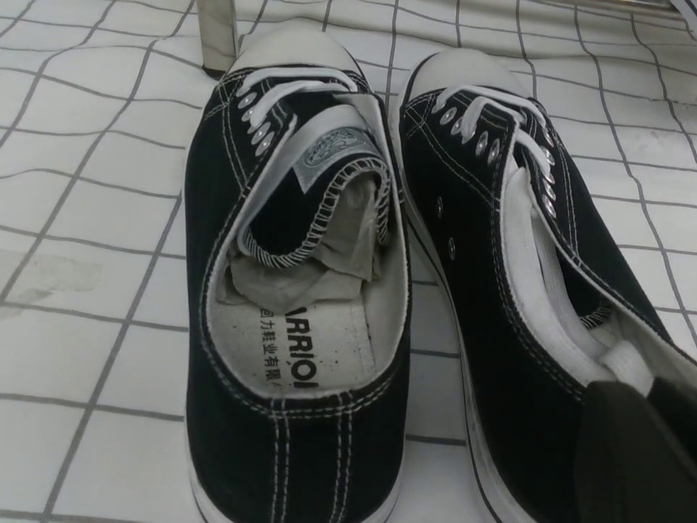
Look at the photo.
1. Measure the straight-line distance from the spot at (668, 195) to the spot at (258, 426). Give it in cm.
Approx. 29.7 cm
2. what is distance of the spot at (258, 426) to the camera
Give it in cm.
Approx. 15.2 cm
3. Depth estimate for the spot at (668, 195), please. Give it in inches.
Approx. 14.1 in
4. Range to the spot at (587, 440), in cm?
Approx. 10.9 cm
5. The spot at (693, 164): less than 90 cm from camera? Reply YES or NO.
YES
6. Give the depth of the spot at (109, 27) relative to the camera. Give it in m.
Approx. 0.422 m
